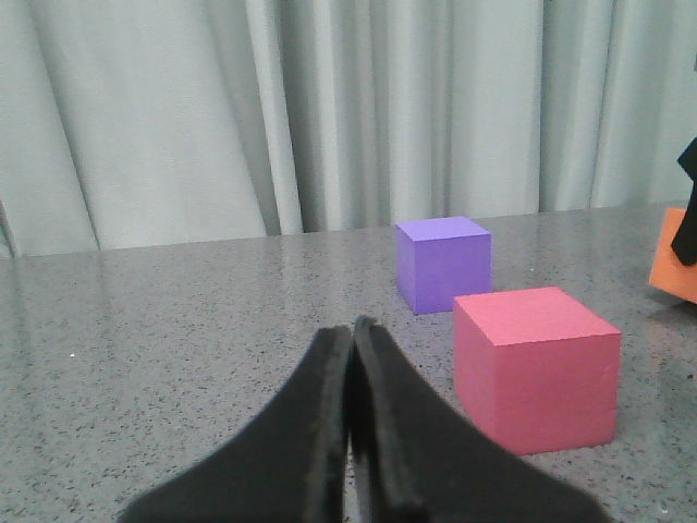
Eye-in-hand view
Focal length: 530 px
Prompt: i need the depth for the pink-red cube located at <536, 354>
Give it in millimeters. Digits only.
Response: 239

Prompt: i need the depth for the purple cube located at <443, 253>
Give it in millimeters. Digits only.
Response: 400

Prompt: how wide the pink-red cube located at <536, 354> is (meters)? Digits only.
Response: 0.083

